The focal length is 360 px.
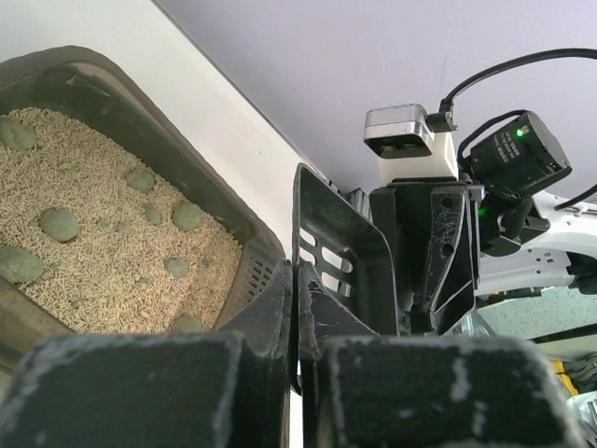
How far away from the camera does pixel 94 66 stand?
12.69 inches

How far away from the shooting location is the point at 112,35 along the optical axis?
1.625ft

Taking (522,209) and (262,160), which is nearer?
(522,209)

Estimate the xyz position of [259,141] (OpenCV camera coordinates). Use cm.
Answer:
(-7.5, -15.0, 65.7)

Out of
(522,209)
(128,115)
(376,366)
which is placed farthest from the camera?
(128,115)

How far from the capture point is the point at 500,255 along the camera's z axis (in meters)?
0.369

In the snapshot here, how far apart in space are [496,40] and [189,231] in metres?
0.585

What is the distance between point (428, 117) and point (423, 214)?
0.070m

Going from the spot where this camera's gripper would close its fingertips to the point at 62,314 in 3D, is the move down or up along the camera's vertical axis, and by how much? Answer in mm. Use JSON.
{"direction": "down", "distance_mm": 56}

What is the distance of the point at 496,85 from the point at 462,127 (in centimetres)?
9.7

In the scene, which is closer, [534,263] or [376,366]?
[376,366]

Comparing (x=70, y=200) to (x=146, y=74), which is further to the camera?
(x=146, y=74)

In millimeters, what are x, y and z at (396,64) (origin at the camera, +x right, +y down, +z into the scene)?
(176, -294, 664)

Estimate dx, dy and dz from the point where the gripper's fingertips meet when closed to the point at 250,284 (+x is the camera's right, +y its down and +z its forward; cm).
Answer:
(-5.6, 4.9, 26.6)

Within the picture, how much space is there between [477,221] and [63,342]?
288 mm

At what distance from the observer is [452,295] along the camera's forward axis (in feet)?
0.859

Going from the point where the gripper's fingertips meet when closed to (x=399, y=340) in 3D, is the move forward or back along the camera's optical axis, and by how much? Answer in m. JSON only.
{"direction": "back", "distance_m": 0.115}

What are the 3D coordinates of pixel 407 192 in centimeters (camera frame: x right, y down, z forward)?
(8.0, -2.4, 27.5)

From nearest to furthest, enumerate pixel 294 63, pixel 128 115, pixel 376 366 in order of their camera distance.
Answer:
1. pixel 376 366
2. pixel 128 115
3. pixel 294 63

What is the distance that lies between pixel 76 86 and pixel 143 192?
0.124 meters

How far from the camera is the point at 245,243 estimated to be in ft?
1.558

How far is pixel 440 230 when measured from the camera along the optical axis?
9.95 inches

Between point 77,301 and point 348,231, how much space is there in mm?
248

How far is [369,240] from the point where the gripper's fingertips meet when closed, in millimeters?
95

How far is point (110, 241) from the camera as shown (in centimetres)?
36.5

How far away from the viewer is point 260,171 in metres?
0.624

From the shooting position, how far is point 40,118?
1.210 ft
